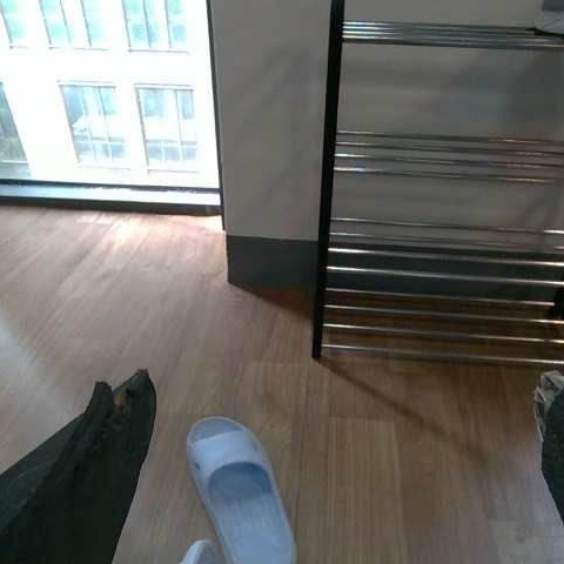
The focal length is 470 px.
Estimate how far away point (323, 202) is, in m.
0.65
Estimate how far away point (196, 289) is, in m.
1.01
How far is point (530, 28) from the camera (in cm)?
60.7
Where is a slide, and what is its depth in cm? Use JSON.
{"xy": [239, 495], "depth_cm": 60.8}
